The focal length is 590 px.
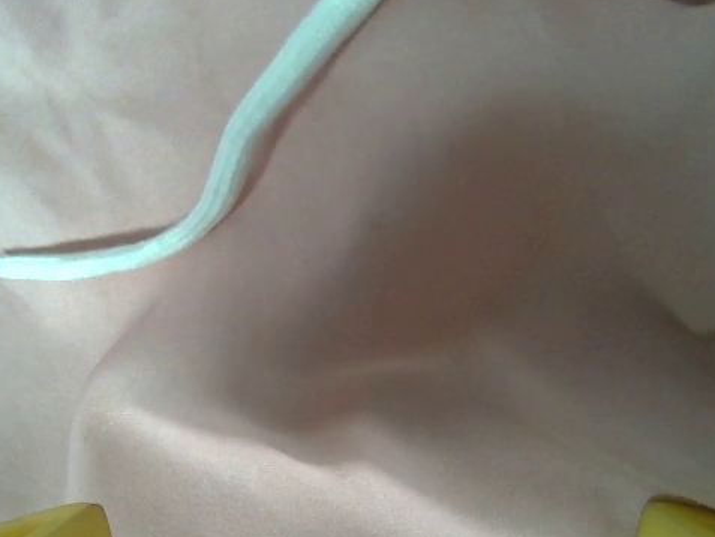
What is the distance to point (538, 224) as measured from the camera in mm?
92

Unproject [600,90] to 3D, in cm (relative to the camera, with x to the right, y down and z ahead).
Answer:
(3.5, -2.5, 8.5)

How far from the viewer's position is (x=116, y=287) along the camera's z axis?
0.454ft

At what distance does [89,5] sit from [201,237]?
0.052 m

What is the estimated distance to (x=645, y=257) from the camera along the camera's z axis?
0.280 ft

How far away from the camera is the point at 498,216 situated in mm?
95

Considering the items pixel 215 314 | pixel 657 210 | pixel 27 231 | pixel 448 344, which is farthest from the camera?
pixel 27 231

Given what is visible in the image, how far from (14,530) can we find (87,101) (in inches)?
3.48

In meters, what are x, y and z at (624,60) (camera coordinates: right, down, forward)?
(0.037, -0.029, 0.083)

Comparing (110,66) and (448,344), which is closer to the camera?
(448,344)

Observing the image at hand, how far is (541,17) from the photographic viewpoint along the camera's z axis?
3.45 inches

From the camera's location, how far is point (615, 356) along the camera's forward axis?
0.091 m

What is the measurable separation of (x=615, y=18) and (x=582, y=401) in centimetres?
5.7

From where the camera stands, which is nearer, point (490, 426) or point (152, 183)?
point (490, 426)

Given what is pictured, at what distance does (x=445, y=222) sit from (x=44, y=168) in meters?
0.098

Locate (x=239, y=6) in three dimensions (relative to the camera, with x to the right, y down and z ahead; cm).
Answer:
(-2.1, -4.6, 10.8)

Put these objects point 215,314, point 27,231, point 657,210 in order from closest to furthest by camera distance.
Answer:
point 657,210
point 215,314
point 27,231

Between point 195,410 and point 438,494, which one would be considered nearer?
point 438,494

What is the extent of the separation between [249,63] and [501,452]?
3.24 inches

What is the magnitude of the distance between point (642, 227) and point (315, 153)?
57 millimetres

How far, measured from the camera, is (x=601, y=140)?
0.086 meters

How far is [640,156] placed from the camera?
8.4 centimetres

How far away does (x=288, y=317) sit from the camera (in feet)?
0.386
